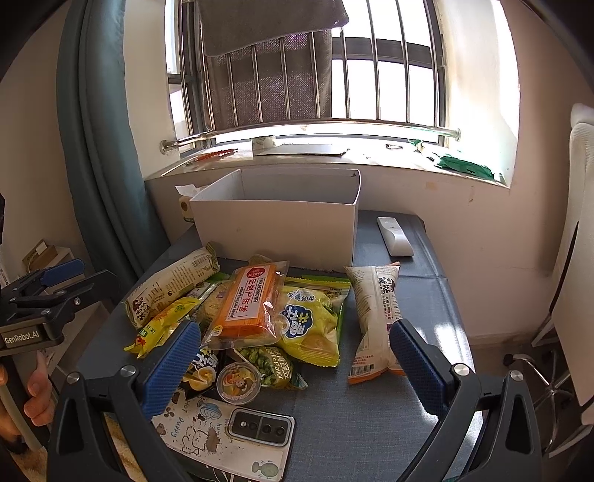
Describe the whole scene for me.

A pile of packaged snacks sits on a dark blue-grey surface in front of an open white box, with a phone lying on a printed white item near the front. Behind it is a bright window with metal bars, a dark cloth hanging over it and a blue curtain to the left. Dark gripper jaws with blue pads show at the lower edges, and part of a white chair is on the right.

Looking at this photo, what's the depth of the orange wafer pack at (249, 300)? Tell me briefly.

The orange wafer pack at (249, 300) sits about 24.7 centimeters away.

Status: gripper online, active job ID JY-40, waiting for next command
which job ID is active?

JY-40

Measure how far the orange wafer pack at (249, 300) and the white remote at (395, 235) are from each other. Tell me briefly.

approx 29.5 centimeters

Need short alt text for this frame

Snack packets and white box beneath barred window

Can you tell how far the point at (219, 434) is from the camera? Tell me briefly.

16.2 centimeters, roughly.

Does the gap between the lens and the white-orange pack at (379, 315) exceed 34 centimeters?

no

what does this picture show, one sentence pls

A gripper's view of assorted snack packets piled in front of a white box on a dark surface below a barred window.

